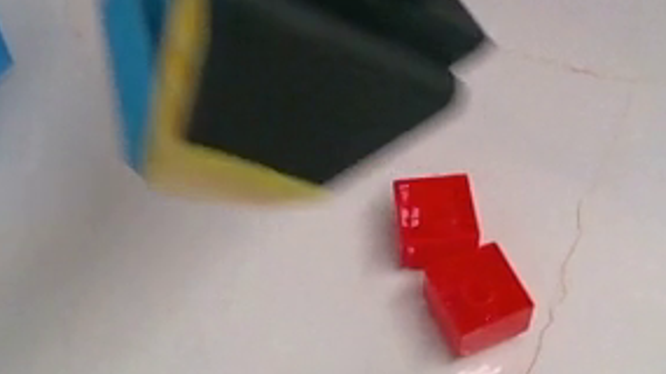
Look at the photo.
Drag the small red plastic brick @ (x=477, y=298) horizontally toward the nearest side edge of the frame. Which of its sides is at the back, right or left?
left
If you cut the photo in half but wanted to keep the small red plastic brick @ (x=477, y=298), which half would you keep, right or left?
right
